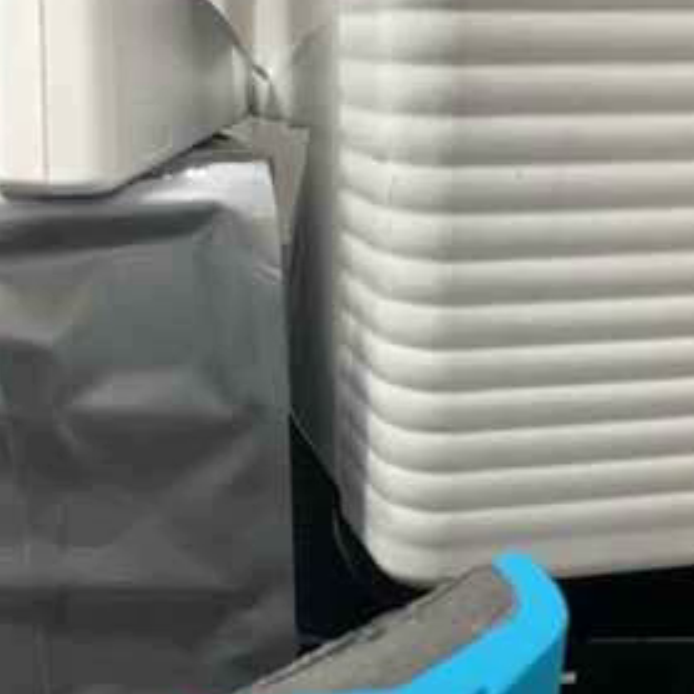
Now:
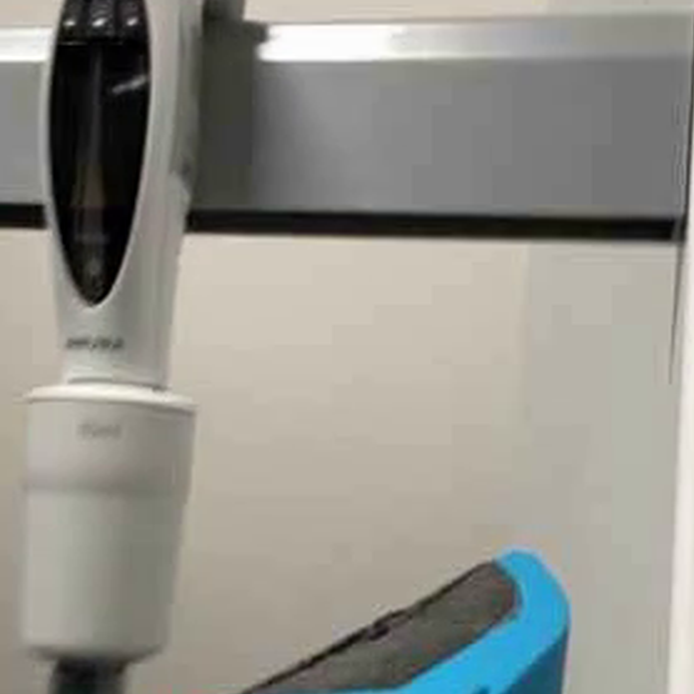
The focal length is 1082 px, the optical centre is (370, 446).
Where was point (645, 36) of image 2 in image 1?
out of view
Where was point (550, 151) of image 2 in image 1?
out of view
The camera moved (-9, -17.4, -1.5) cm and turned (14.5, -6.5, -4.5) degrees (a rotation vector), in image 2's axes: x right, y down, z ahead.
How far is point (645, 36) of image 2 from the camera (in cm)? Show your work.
Match in image 1: out of view, so can't triangulate
Depth ≈ 24.7 cm
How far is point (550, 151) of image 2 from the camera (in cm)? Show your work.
Match in image 1: out of view, so can't triangulate
Depth ≈ 24.7 cm
